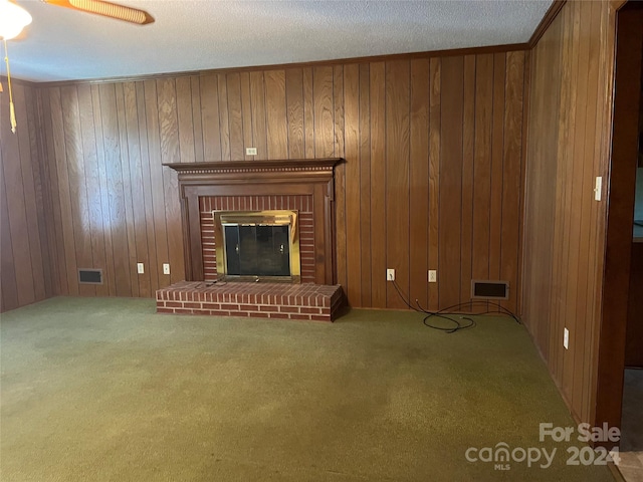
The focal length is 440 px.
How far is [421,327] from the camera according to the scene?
12.2 feet

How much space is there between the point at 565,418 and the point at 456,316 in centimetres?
175

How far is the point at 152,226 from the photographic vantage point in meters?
4.77

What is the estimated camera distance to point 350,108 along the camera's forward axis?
411cm

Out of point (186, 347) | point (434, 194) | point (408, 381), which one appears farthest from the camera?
point (434, 194)

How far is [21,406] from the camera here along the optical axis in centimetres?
255

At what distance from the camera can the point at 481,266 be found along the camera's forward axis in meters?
4.00

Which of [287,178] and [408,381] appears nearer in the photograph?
[408,381]

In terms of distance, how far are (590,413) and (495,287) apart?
2.01 m

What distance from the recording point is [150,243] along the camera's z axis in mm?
4793

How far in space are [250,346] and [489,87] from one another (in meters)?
2.98

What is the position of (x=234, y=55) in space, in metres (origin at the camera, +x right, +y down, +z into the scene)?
(-0.77, -1.65, 3.88)

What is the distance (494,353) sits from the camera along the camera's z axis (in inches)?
123

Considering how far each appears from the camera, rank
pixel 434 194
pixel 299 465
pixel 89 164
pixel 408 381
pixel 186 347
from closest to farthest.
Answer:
pixel 299 465 < pixel 408 381 < pixel 186 347 < pixel 434 194 < pixel 89 164

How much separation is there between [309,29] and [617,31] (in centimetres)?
207

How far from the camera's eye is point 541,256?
3.18m

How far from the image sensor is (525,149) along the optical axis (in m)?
3.79

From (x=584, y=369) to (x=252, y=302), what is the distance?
2.74 metres

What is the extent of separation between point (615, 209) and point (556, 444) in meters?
1.13

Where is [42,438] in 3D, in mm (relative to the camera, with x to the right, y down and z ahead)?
(-1417, 1003, 2217)

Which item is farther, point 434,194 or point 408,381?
point 434,194

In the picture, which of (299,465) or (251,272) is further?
(251,272)

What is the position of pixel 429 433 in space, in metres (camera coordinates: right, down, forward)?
(0.54, 0.96, 2.18)
